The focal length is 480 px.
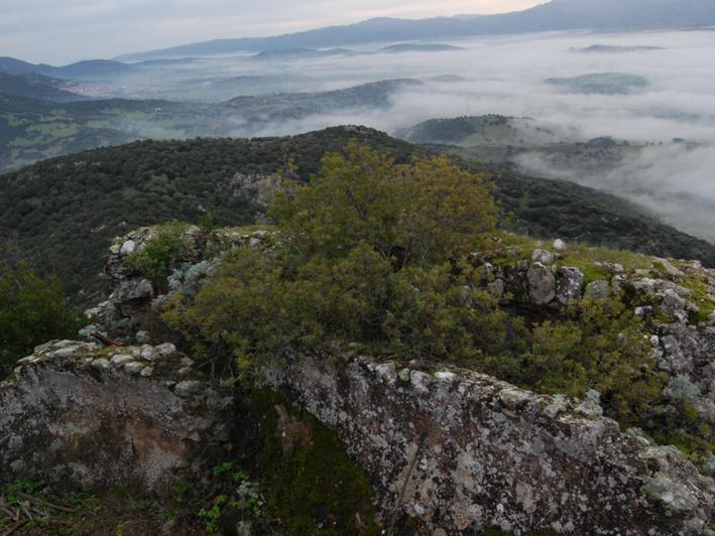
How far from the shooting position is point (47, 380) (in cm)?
890

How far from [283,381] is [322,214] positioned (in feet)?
10.8

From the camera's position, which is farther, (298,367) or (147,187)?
(147,187)

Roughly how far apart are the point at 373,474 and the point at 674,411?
5.42 meters

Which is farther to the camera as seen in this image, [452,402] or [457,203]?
[457,203]

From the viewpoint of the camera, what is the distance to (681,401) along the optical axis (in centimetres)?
842

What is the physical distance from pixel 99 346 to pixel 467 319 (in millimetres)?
7168

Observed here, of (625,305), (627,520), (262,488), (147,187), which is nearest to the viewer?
(627,520)

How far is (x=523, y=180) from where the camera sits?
6977cm

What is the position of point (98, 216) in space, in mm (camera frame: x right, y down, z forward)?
(-22401, -4492, 41739)

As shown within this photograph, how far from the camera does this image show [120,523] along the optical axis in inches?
312

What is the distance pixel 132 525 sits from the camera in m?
7.85

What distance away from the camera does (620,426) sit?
8328 mm

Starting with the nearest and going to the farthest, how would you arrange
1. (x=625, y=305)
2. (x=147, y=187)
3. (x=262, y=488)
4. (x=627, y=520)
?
(x=627, y=520)
(x=262, y=488)
(x=625, y=305)
(x=147, y=187)

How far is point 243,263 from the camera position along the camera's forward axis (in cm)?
902

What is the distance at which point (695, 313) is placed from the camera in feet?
30.2

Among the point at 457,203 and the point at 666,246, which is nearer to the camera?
the point at 457,203

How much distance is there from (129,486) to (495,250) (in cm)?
878

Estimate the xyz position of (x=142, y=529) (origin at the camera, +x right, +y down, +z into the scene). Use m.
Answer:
(-3.47, 4.22, 7.80)

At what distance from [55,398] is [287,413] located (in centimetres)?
441

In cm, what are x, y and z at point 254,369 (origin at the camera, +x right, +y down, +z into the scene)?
(-179, 176, 841)

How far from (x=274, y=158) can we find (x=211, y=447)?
49.9 m

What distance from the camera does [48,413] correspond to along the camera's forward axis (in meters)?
9.00
